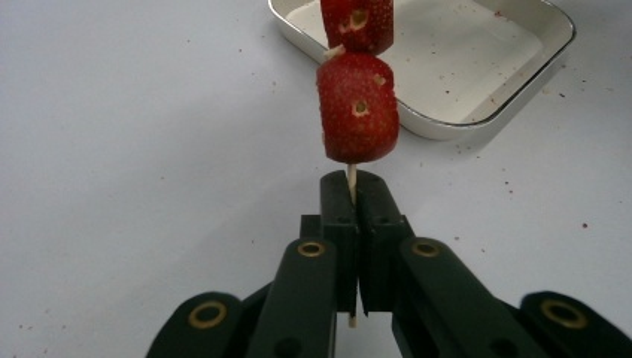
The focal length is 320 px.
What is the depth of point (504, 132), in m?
0.17
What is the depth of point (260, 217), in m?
0.14
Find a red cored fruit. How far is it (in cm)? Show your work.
Location: (354, 76)
Opposite edges: (352, 53), (364, 161)
Apparent size = √((364 − 352)² + (161 − 53)²) = 109 px
Real size ≈ 2.8 cm
Distance = focal length × real size ÷ apparent size = 320 × 2.8 ÷ 109 = 8.2 cm
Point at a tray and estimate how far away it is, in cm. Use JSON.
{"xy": [474, 55], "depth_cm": 19.9}
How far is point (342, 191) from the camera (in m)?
0.09
